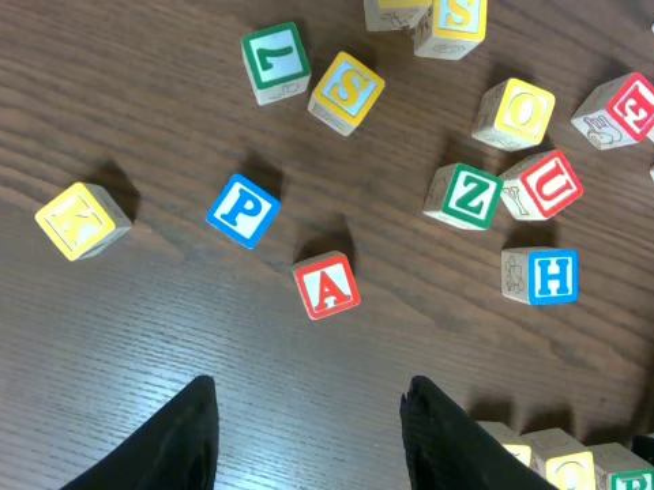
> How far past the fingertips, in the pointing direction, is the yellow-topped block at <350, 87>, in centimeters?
Roughly 17.8 cm.
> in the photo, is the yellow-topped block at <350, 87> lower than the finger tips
No.
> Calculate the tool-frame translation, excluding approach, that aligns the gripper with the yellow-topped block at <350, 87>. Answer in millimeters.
You'd move 24 mm to the right and 44 mm up.
